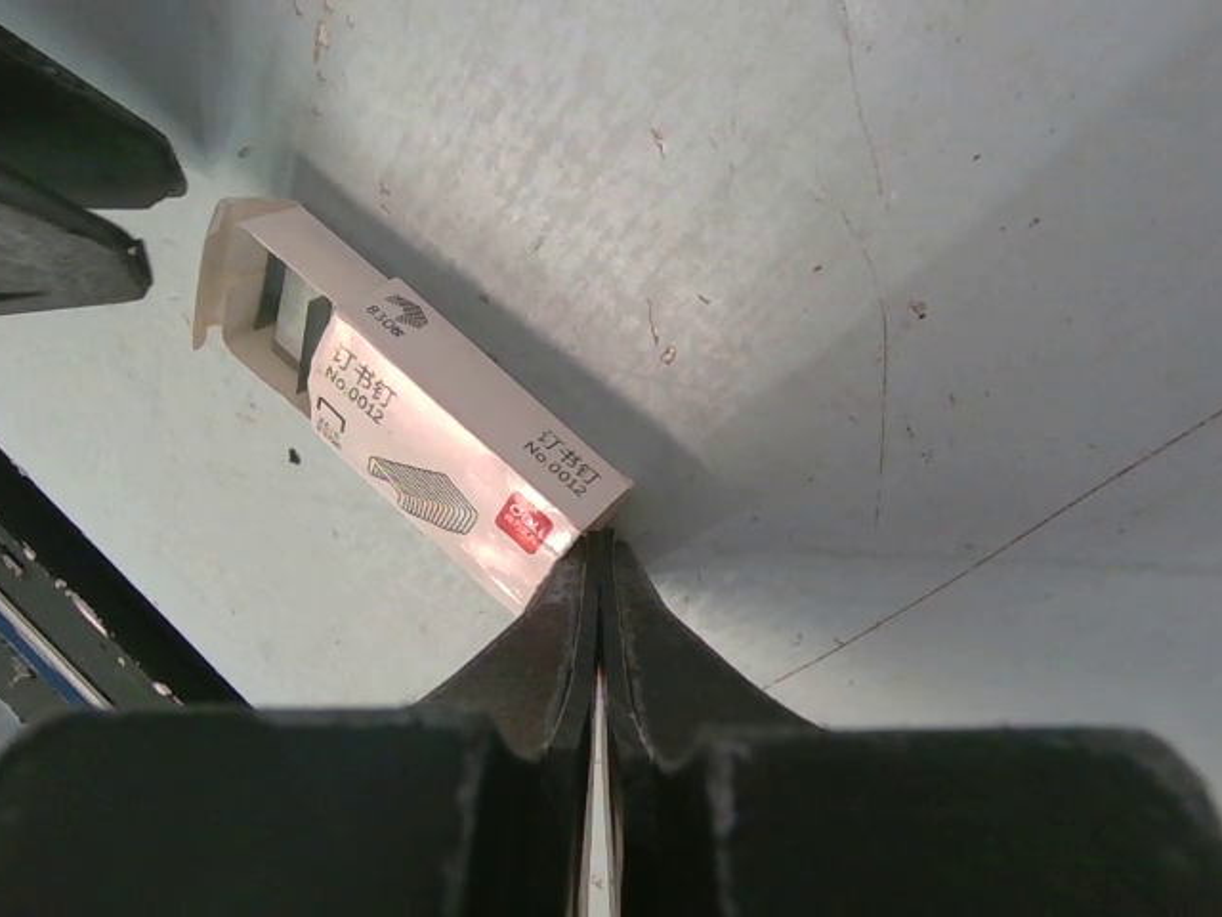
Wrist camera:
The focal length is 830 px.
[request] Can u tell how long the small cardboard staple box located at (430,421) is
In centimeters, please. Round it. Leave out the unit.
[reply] 8
